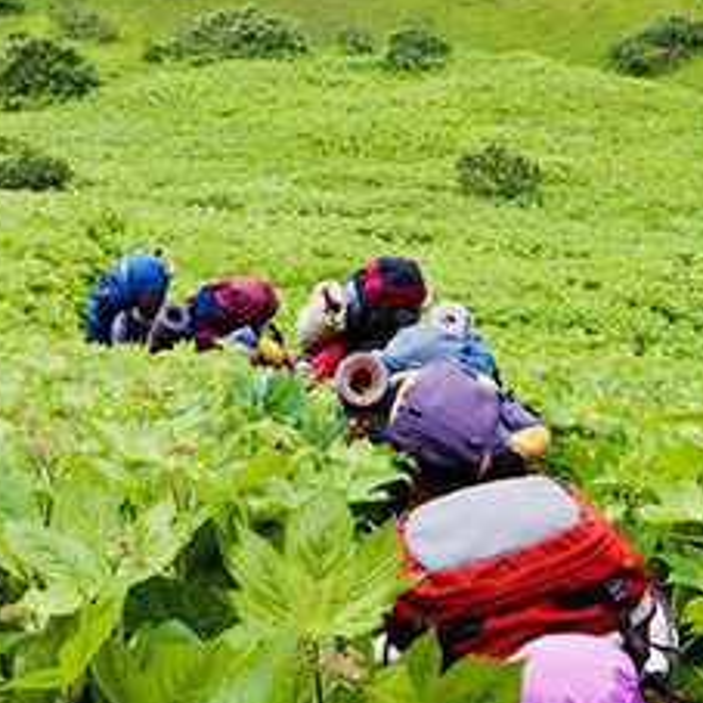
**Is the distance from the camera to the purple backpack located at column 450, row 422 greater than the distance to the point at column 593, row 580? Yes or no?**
yes

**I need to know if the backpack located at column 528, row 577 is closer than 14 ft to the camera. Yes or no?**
yes

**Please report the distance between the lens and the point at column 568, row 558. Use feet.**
7.9 ft

